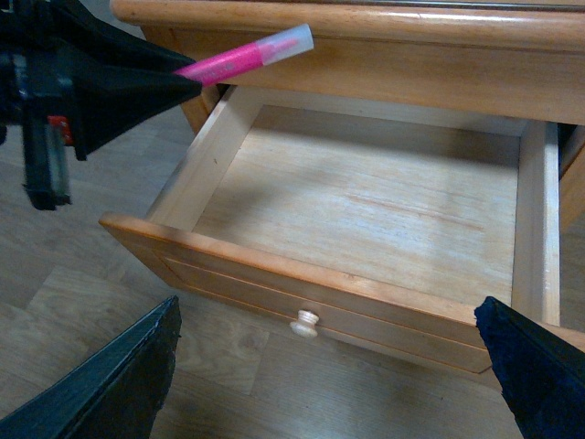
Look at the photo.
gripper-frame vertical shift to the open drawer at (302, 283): down 10 centimetres
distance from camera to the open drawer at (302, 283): 26 centimetres
